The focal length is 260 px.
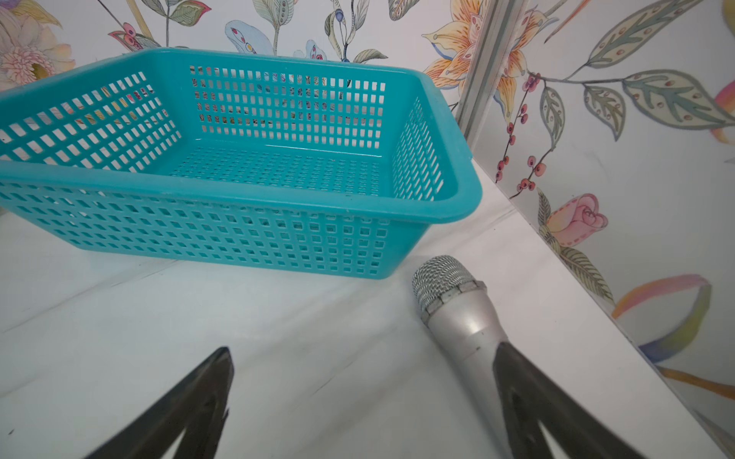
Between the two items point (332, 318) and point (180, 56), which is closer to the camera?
point (332, 318)

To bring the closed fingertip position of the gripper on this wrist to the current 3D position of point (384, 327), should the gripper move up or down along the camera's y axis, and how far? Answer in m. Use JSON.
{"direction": "down", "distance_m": 0.025}

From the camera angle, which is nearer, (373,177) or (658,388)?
(658,388)

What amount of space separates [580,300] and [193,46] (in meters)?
0.531

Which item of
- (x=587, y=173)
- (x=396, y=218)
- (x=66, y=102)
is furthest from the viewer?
(x=587, y=173)

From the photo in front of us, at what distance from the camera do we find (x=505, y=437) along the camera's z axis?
14.1 centimetres

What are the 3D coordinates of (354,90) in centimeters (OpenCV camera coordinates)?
(-0.5, -14.9, 31.5)

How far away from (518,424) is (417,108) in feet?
0.866

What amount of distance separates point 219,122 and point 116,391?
0.289 m

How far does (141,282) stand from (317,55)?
1.153 feet

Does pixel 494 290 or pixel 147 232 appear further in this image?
pixel 494 290

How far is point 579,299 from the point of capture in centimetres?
22.5

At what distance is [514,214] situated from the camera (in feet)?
1.005

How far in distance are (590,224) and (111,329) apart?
45.3 centimetres

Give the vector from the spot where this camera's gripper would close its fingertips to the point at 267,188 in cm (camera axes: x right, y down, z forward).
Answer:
(-4.9, -6.7, 4.1)

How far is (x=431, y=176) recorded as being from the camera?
199 mm

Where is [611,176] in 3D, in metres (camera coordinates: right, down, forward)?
(0.264, -0.042, 0.268)

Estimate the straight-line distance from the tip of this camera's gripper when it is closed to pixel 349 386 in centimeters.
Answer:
8.6

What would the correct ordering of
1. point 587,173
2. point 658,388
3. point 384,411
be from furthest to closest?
point 587,173 → point 658,388 → point 384,411

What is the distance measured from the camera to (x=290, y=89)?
1.041ft

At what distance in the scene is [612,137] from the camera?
0.875 feet

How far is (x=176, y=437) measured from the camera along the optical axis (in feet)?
0.204

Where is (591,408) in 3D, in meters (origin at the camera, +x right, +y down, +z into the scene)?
(0.151, 0.114, 0.167)

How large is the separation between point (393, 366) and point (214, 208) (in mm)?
150

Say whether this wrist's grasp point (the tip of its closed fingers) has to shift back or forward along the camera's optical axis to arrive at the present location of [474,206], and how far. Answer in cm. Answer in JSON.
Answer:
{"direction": "forward", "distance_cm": 4.2}

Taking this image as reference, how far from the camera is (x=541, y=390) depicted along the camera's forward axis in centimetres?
6.8

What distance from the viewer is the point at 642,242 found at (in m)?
0.244
